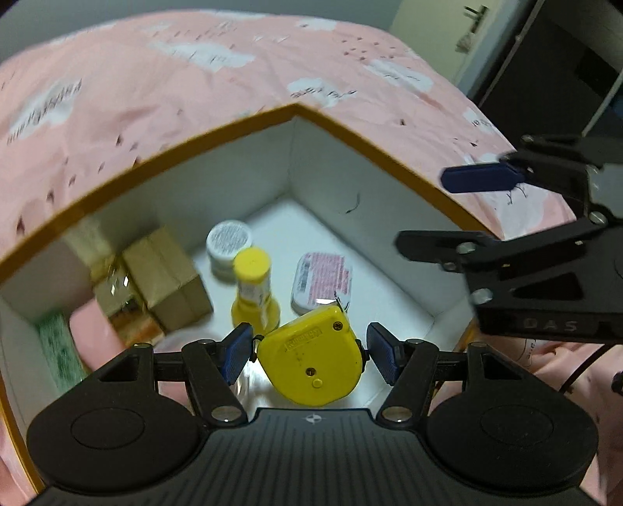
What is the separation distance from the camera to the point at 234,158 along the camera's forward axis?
0.758ft

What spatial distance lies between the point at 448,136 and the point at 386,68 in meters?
0.340

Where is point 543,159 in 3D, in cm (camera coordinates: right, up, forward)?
(13.0, 5.7, 11.7)

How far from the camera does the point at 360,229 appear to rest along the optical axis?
274 mm

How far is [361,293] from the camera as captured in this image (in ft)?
0.883

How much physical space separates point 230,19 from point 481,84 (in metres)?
1.742

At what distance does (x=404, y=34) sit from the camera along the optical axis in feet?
5.849

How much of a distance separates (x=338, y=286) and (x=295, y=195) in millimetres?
127

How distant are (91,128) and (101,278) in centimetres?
29.3

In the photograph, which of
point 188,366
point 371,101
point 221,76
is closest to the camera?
point 188,366

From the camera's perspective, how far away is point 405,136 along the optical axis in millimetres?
329

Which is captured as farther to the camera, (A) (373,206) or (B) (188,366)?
(A) (373,206)

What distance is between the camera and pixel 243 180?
0.258 metres

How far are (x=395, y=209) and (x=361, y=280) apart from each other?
7.9 centimetres

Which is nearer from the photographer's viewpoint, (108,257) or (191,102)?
(108,257)

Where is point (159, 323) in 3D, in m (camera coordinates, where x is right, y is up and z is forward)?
(-0.110, -0.046, 0.186)

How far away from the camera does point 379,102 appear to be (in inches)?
21.10

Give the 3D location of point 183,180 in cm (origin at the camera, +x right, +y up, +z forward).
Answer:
(-10.1, 6.2, 20.6)

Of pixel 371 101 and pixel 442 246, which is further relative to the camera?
pixel 371 101

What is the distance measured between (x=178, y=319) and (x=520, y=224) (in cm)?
47.1

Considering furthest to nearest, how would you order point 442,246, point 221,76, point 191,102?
point 221,76
point 191,102
point 442,246

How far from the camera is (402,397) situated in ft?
0.220

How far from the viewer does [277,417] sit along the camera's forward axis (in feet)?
0.197
